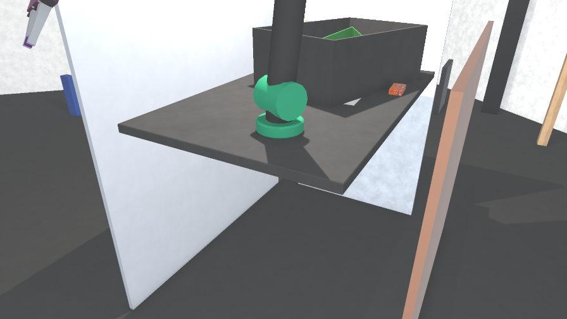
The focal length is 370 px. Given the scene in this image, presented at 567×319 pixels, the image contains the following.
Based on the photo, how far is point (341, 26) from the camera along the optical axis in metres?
1.74

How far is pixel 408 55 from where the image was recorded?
4.884ft

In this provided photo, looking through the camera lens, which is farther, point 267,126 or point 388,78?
point 388,78

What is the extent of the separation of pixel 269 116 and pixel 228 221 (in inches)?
44.86

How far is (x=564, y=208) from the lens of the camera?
87.57 inches

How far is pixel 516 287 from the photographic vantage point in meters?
1.66

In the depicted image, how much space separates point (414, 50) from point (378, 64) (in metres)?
0.25

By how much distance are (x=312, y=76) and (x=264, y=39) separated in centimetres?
26.4

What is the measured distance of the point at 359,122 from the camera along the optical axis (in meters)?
1.13

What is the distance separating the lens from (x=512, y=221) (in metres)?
2.10

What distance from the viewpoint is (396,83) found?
1454 millimetres

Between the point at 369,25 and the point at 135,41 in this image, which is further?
the point at 369,25

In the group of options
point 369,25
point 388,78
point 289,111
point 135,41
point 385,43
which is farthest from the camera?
point 369,25

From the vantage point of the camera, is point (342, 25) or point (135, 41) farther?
point (342, 25)

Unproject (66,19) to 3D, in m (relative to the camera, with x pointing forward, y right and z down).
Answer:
(1.038, -0.609, -0.393)

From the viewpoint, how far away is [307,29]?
62.79 inches

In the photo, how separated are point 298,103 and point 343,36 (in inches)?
29.43

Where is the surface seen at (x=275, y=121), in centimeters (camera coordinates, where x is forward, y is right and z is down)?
(102.1, -2.2, -10.4)

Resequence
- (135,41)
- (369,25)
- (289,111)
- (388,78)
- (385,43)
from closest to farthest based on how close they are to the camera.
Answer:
1. (289,111)
2. (135,41)
3. (385,43)
4. (388,78)
5. (369,25)

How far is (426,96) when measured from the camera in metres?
1.85

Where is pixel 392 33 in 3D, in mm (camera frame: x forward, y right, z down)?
(1354, 397, -461)

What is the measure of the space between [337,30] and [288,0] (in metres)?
0.90

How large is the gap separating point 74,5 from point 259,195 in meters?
1.48
